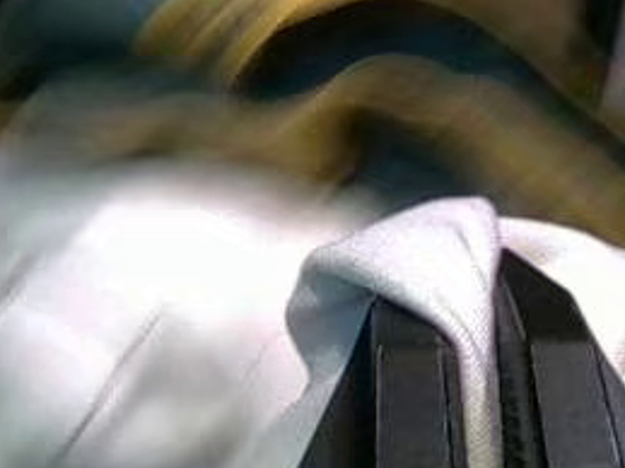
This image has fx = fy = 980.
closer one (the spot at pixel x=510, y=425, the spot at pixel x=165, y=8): The spot at pixel x=510, y=425
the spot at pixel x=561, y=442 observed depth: 77 mm
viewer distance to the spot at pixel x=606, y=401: 81 mm
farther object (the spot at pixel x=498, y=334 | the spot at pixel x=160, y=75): The spot at pixel x=160, y=75
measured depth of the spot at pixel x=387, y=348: 87 mm
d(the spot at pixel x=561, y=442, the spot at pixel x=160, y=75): 170 mm
